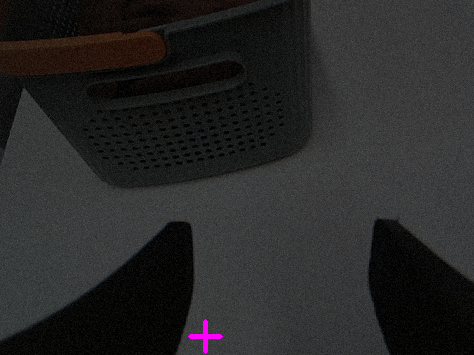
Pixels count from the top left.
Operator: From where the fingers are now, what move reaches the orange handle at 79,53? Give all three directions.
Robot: left by 13.0 cm, up by 2.2 cm and forward by 19.2 cm
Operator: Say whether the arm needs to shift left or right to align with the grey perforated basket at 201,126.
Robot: left
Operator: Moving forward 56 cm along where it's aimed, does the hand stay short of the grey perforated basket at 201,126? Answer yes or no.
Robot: no
